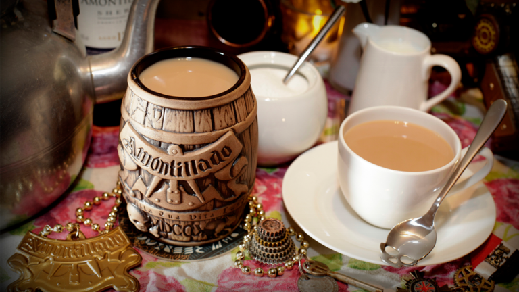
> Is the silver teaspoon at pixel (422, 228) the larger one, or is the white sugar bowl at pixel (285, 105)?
The silver teaspoon.
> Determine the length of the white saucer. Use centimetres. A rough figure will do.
Approx. 16 cm.
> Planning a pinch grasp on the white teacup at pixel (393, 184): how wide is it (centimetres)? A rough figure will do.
Approx. 8 cm.
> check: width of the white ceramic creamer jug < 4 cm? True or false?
False.
